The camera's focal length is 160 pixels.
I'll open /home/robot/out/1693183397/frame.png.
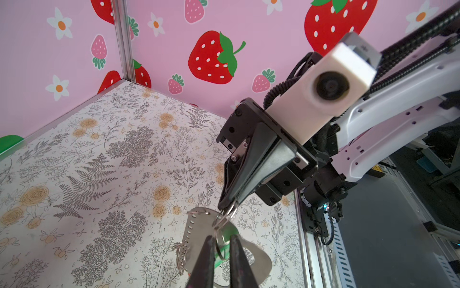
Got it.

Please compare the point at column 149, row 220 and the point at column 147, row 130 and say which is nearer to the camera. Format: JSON {"result": "point at column 149, row 220"}
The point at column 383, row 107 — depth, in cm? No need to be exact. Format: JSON {"result_cm": 24}
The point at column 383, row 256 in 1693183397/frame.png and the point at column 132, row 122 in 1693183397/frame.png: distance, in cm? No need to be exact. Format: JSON {"result_cm": 83}
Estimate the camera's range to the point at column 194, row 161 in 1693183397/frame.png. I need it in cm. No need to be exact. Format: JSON {"result_cm": 49}
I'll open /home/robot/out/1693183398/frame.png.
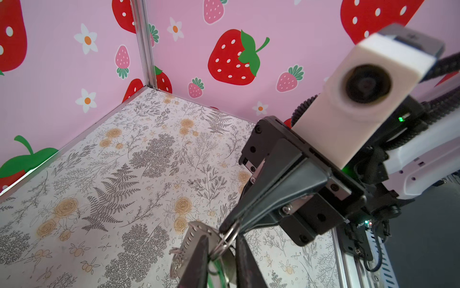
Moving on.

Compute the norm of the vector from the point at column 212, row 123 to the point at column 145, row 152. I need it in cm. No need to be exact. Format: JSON {"result_cm": 24}
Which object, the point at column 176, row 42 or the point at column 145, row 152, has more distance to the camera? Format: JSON {"result": "point at column 176, row 42"}
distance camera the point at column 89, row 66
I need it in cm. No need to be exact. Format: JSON {"result_cm": 45}
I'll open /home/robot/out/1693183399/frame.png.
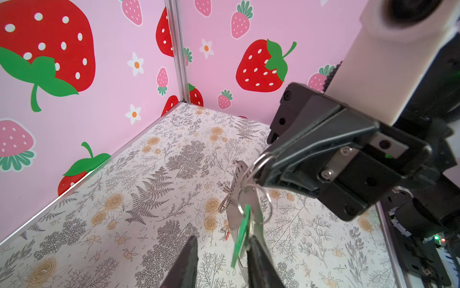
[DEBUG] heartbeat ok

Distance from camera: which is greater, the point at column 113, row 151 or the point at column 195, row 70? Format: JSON {"result": "point at column 195, row 70"}
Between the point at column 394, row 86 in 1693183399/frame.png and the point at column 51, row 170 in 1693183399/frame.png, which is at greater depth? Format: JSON {"result": "point at column 51, row 170 in 1693183399/frame.png"}
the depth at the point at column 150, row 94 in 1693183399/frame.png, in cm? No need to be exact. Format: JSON {"result_cm": 60}
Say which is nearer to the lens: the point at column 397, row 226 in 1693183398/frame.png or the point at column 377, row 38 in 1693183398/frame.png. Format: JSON {"result": "point at column 377, row 38 in 1693183398/frame.png"}
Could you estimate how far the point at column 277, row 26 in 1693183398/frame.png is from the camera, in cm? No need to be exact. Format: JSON {"result_cm": 47}
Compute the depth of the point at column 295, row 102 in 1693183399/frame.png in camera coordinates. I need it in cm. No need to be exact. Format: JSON {"result_cm": 14}
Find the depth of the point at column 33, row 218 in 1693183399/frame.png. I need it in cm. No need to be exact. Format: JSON {"result_cm": 36}
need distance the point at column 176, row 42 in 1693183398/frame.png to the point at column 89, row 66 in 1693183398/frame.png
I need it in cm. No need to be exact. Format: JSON {"result_cm": 28}
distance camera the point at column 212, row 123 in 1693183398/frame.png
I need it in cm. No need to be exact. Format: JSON {"result_cm": 59}
